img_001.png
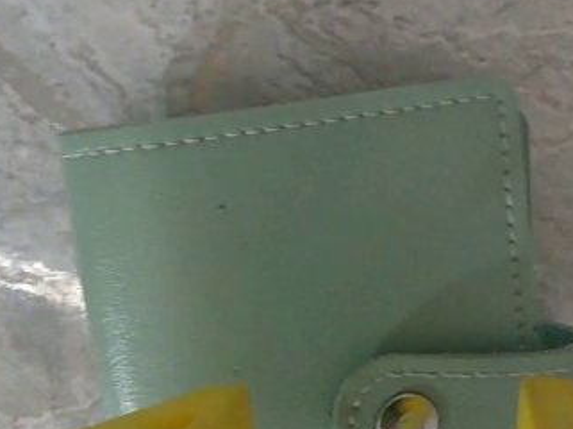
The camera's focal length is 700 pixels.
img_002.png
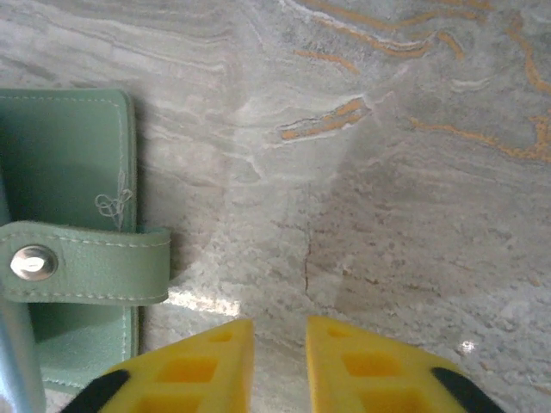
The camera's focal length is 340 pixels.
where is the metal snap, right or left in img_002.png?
left
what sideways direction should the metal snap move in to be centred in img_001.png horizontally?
left
